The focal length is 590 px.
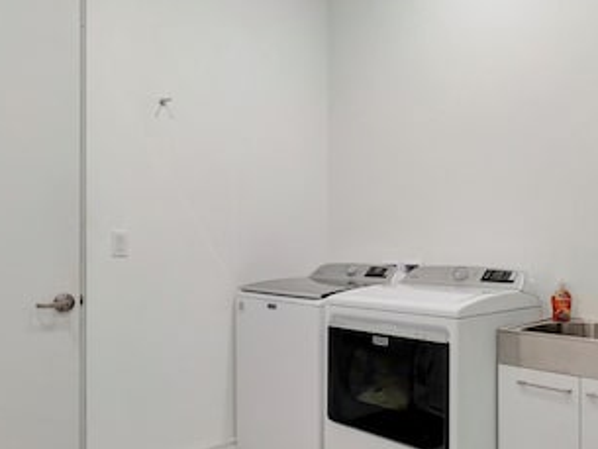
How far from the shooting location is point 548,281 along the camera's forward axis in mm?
2505

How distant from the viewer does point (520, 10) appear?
104 inches

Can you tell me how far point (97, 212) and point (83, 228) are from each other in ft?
0.30

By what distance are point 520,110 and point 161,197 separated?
171 cm

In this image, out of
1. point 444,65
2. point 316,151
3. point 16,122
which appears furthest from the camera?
point 316,151

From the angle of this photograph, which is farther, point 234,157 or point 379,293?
point 234,157

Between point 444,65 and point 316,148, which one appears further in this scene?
point 316,148

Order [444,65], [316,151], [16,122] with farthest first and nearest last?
[316,151], [444,65], [16,122]

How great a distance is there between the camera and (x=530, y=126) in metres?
2.59

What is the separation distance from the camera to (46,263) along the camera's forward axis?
2.49 m

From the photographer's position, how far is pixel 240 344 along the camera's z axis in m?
3.05

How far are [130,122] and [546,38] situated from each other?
1.89 metres

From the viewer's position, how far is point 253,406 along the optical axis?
9.68ft

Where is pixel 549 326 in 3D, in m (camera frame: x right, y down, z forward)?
(1.02, 0.42, 2.35)

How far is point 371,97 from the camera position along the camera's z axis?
3.33 meters

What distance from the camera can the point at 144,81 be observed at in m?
2.81

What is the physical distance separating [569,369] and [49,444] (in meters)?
2.08

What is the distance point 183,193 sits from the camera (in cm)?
293

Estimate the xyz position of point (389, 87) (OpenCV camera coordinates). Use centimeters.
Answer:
(50, -74, 322)

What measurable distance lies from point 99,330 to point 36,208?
1.93 ft

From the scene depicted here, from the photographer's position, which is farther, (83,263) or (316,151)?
(316,151)

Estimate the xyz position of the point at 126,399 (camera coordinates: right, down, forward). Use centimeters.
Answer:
(-78, 80, 270)

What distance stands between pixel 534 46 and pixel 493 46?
0.68ft
